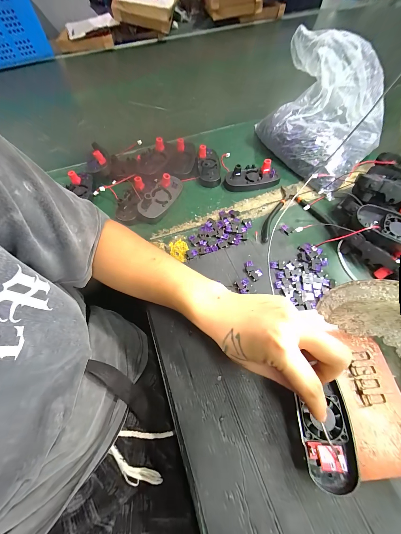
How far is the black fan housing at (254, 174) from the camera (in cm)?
42.4
